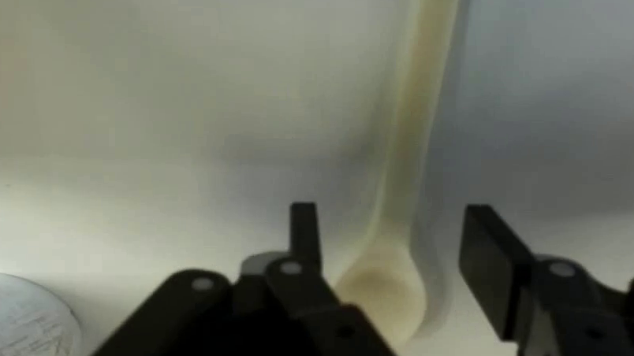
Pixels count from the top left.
How far do you reckon the spot at (485,125) is from the pale spoon located at (410,139)? Answer: 2.3 centimeters
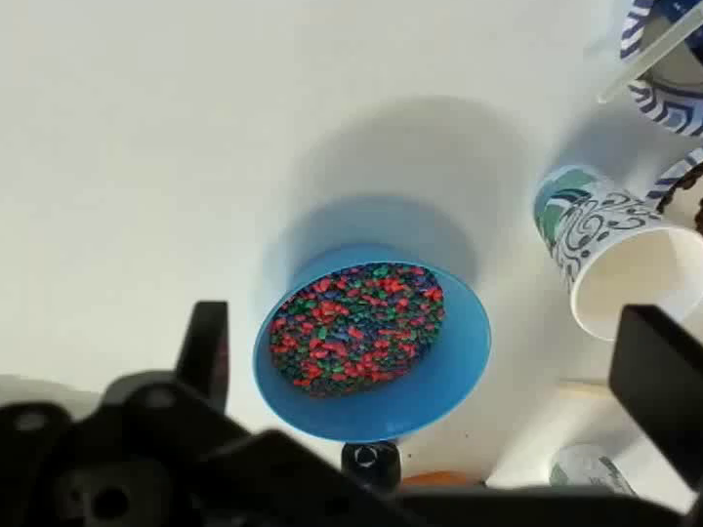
How far do you reckon the spot at (453,120) is from the pale utensil located at (702,14)? Answer: 15.9 centimeters
